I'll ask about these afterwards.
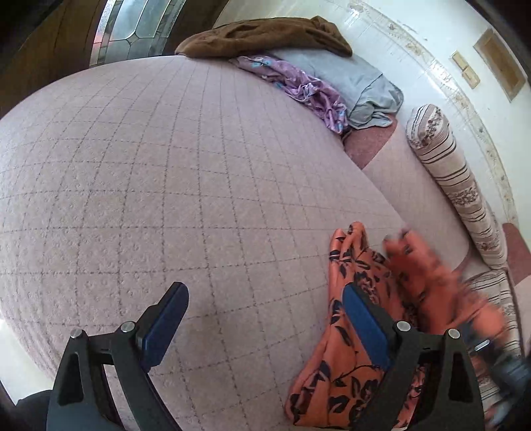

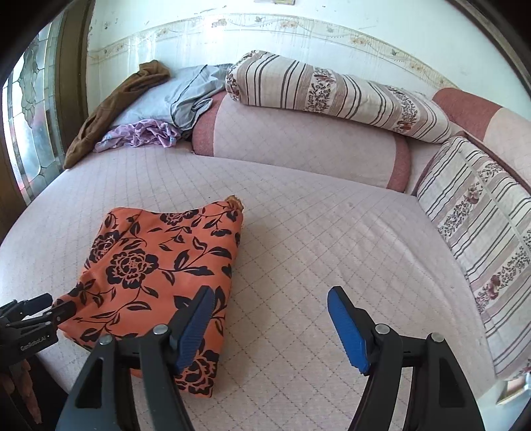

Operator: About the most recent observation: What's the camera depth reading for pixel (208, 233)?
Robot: It's roughly 305 millimeters from the lens.
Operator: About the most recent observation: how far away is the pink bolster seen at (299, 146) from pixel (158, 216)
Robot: Roughly 518 millimeters.
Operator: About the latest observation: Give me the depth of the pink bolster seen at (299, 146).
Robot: It's roughly 649 millimeters from the lens.
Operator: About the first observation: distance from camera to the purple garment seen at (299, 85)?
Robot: That's 481 millimeters.
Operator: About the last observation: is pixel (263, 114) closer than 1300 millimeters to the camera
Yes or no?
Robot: yes
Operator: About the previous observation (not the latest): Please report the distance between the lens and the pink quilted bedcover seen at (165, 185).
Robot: Depth: 161 millimeters.
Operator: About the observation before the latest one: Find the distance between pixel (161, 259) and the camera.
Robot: 127 millimeters, roughly.
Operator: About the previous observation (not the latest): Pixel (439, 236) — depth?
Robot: About 566 millimeters.
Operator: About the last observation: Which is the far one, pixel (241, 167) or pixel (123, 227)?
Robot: Pixel (241, 167) is further.
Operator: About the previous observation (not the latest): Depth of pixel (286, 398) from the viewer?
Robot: It's about 113 millimeters away.
